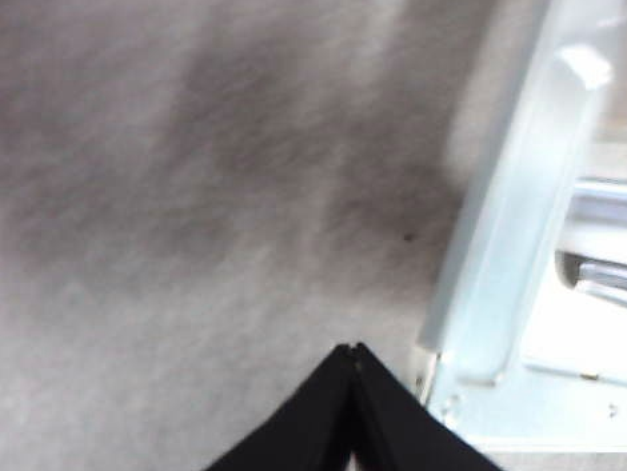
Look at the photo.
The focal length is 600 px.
Relative to the camera, the open oven door seen at <514, 255> sits at a depth of 137 mm.
Depth-wise, point <263, 179> exceeds point <132, 28> by 25 mm.
distance from the open oven door seen at <514, 255> to the grey table seen at <155, 187> is roughly 82 mm
The grey table seen at <155, 187> is at a depth of 135 mm.
In the real scene, point <132, 28> and point <208, 223> are separated by 45 mm, point to point.
